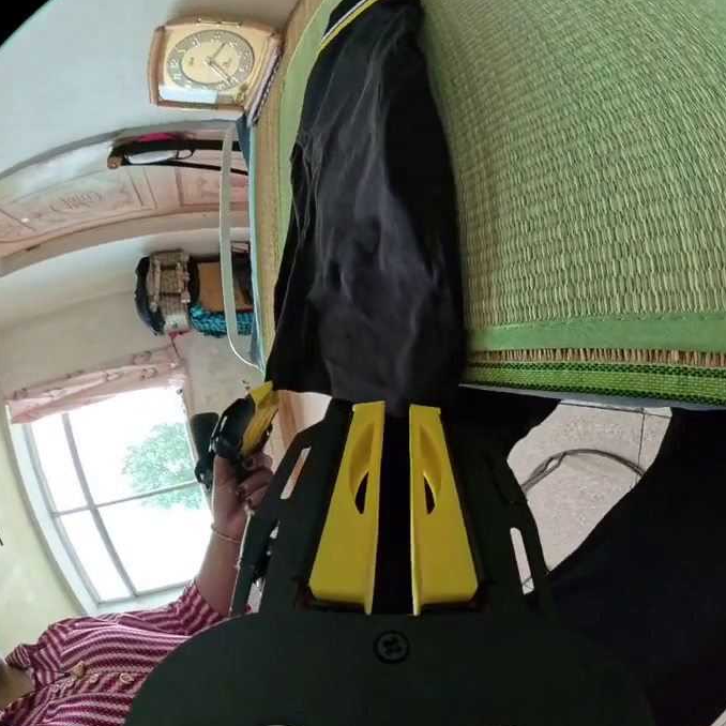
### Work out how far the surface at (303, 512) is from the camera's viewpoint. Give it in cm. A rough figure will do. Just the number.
7

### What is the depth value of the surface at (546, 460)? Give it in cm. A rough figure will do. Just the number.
58

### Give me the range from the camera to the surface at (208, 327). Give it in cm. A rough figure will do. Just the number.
212

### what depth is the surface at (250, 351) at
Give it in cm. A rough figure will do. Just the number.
82

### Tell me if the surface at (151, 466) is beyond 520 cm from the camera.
nope

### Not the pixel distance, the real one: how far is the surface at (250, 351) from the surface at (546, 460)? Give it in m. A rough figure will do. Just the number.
0.82

